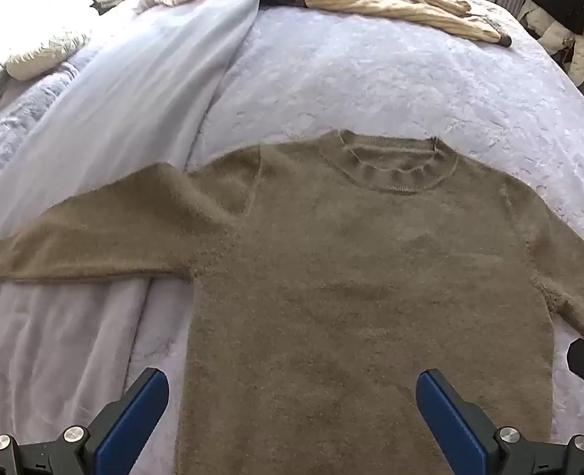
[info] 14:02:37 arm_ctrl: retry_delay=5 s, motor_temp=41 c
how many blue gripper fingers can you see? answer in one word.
two
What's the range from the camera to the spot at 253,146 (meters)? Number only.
0.370
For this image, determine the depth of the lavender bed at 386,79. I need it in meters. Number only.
0.429
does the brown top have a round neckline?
yes, it does
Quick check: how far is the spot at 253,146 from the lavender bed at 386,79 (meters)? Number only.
0.257
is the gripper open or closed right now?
the gripper is open, with a wide gap between its fingers.
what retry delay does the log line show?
5 s
